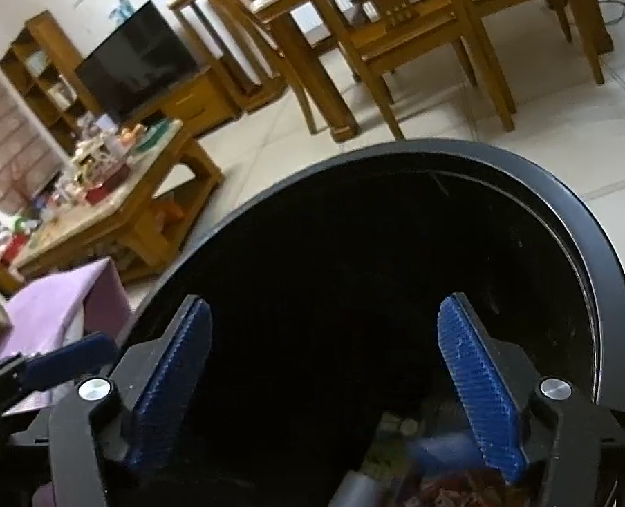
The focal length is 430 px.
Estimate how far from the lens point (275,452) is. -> Approximately 31 cm
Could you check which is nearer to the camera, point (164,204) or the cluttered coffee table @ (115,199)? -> The cluttered coffee table @ (115,199)
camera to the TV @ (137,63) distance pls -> Approximately 315 cm
